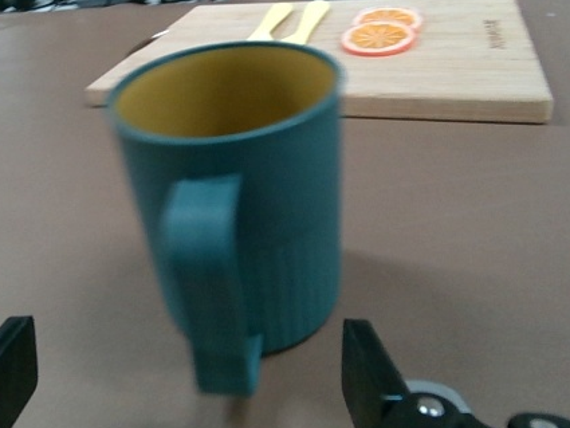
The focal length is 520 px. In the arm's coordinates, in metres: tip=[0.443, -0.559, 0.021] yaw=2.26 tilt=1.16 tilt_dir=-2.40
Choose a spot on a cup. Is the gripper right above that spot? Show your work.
Cup: pixel (232, 199)
Going straight down, the gripper lands at: (188, 348)
Offset right in the picture ≈ 0.020 m
Offset up in the picture ≈ 0.009 m
Picture right, in the arm's axes = (cos(yaw), sin(yaw)) = (cos(2.26), sin(2.26)) = (-0.636, 0.772)
Picture up, in the arm's axes = (-sin(yaw), cos(yaw)) = (-0.772, -0.636)
Move = offset right · picture right + offset up · picture up = 0.020 · (-0.636, 0.772) + 0.009 · (-0.772, -0.636) = (-0.020, 0.010) m
Goal = tip + move = (0.443, -0.559) + (-0.020, 0.010) = (0.423, -0.549) m
Length of the move = √((-0.020)² + 0.010²) = 0.022 m
Lined up (within 0.02 m)? 0.022 ≥ 0.02, so no
